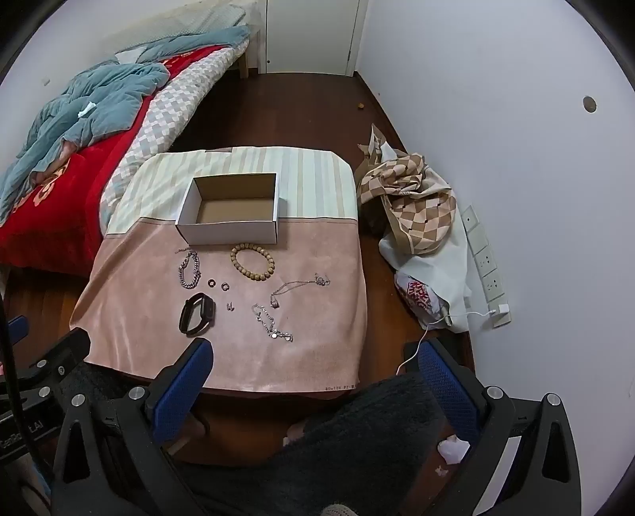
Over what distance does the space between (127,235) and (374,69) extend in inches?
80.41

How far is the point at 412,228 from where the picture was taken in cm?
80.0

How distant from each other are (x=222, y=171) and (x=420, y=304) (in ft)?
2.275

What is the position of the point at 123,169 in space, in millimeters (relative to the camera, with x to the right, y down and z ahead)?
(-537, -278, 479)

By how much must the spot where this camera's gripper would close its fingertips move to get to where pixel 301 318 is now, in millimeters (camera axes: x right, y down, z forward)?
(-25, 43, 266)

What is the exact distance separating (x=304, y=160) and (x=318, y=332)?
40.3cm

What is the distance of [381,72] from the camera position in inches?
52.18

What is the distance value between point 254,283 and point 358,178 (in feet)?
2.536

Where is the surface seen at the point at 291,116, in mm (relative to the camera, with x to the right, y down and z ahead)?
(-168, -1025, 1402)

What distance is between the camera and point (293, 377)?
1.157 feet

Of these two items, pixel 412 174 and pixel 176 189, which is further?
pixel 412 174

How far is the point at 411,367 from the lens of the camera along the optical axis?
2.572 feet

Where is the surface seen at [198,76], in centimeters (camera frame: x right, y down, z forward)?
(-57.3, -94.0, 80.1)

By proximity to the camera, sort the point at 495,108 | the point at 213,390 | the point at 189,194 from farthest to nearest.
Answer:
the point at 495,108 > the point at 189,194 > the point at 213,390

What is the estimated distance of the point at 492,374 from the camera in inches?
24.63

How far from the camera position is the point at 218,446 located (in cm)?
61.4

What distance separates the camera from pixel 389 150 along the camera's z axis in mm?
972

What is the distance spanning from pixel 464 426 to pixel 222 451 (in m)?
0.860

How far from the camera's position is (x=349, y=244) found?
1.531ft

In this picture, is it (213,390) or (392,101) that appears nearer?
(213,390)

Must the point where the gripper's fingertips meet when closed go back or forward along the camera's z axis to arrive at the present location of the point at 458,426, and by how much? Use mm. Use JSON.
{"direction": "back", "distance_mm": 65}

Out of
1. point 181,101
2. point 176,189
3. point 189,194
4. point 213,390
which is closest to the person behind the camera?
point 213,390

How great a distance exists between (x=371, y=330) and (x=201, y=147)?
1.326 metres

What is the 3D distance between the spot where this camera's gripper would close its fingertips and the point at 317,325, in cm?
26.9

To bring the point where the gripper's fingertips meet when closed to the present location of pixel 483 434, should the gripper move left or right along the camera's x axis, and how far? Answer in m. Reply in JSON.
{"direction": "right", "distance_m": 0.046}

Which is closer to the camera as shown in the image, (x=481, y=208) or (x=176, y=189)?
(x=176, y=189)

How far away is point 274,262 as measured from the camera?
1.425 ft
